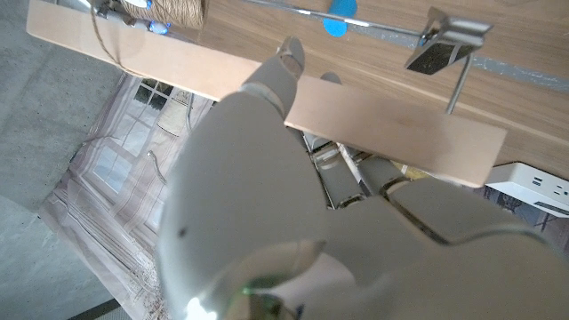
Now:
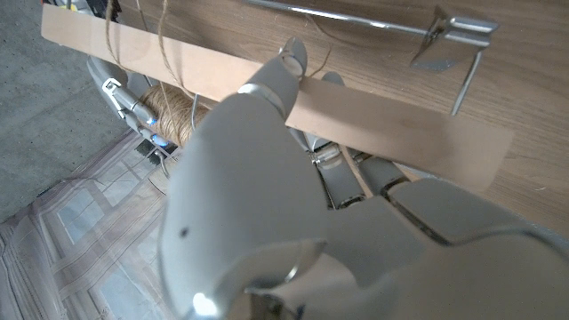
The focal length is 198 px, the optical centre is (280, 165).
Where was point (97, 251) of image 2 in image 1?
[138, 194]
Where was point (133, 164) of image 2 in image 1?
[139, 114]
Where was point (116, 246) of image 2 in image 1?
[153, 188]
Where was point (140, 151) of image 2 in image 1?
[139, 100]
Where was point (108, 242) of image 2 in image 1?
[145, 186]
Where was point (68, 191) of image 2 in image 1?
[93, 152]
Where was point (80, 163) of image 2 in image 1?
[90, 124]
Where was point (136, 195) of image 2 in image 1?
[152, 142]
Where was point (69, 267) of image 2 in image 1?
[122, 210]
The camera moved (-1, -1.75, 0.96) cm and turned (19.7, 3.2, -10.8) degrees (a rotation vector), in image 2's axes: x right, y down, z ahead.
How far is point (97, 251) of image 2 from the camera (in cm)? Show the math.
Match in image 1: (138, 194)
Lens distortion: small, but non-square pixels can throw off triangulation
Depth: about 60.1 cm
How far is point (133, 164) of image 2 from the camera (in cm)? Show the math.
Match in image 1: (139, 114)
Lens distortion: small
Without the rotation = (139, 114) rotated by (-19.7, -3.2, 10.8) degrees = (135, 156)
Shift in y = 156 - 164 = -8 px, too small to triangulate
Depth: about 76.2 cm
